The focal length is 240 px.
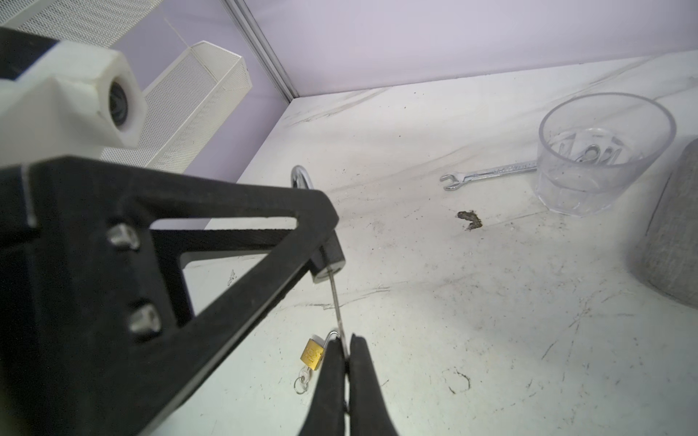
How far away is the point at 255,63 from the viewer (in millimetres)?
643

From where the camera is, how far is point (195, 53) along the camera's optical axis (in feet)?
1.645

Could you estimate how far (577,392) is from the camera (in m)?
0.199

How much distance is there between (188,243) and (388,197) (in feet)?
1.013

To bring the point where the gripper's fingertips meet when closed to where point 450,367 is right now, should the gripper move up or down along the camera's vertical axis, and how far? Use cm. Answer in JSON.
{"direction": "down", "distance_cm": 9.5}

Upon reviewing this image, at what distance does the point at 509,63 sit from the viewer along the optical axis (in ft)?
1.379

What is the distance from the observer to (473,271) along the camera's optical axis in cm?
27.7

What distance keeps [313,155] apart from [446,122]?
262 millimetres

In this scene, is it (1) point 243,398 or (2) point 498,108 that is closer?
(1) point 243,398

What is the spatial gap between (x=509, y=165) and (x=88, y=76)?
0.389 m

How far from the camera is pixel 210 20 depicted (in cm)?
54.6

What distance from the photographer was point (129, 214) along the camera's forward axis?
0.065m

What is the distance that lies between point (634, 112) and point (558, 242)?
0.407 feet

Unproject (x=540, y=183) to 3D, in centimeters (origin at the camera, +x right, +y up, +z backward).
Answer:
(21.2, 2.8, -26.5)

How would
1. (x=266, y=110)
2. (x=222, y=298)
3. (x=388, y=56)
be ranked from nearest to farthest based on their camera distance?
1. (x=222, y=298)
2. (x=388, y=56)
3. (x=266, y=110)

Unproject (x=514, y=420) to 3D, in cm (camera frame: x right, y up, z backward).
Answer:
(14.3, -16.5, -20.6)

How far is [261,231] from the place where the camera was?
12.0cm

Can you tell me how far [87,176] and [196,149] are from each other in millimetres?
440

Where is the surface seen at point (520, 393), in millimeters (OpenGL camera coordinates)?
(153, -148, -213)

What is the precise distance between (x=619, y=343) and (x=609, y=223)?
10.8cm

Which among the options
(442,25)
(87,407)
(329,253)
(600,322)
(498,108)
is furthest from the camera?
(442,25)

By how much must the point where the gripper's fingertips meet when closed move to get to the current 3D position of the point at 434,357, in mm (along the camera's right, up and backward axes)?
(93, -91, -157)

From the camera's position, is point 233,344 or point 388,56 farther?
point 388,56

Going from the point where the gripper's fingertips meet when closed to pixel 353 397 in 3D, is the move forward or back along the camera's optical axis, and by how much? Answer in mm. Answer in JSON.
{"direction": "back", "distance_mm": 28}

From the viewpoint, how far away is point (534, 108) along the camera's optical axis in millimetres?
352

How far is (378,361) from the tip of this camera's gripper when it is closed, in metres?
0.210

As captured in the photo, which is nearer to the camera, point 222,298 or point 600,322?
point 222,298
